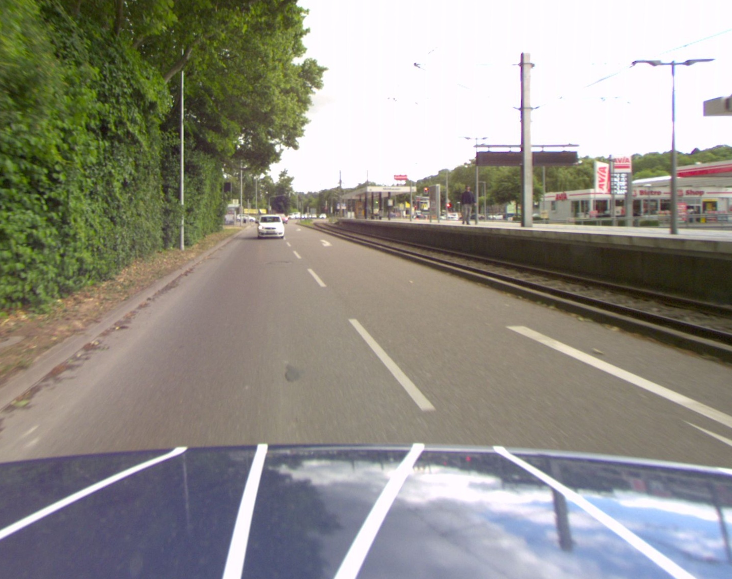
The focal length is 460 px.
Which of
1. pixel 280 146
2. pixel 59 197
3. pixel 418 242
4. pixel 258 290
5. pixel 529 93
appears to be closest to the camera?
pixel 59 197

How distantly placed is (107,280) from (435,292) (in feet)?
21.4

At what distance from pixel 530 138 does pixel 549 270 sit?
6.17 meters

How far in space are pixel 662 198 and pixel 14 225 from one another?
75679 millimetres

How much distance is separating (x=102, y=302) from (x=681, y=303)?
10565mm

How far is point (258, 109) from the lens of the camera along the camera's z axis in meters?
21.5

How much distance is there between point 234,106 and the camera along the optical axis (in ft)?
58.8

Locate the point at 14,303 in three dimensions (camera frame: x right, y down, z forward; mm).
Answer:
(-4514, 251, 5198)

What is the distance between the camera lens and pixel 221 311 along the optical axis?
7755 mm

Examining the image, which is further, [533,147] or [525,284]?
[533,147]

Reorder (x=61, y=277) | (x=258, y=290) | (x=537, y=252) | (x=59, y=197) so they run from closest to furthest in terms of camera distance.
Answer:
1. (x=59, y=197)
2. (x=61, y=277)
3. (x=258, y=290)
4. (x=537, y=252)

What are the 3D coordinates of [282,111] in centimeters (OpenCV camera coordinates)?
(-457, -955, 2353)

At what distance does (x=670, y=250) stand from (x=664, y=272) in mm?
1238

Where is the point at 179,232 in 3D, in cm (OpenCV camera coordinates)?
(-659, -190, 1505)

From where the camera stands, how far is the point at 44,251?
17.9ft

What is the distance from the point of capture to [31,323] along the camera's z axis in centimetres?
546

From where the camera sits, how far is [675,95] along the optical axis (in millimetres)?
12302

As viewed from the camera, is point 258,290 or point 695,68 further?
point 695,68

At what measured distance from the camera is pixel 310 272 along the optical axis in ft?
42.0

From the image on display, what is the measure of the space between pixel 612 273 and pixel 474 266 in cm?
419

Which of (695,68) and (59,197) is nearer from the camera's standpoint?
(59,197)

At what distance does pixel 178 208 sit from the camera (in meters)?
14.9

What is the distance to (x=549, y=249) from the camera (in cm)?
1492
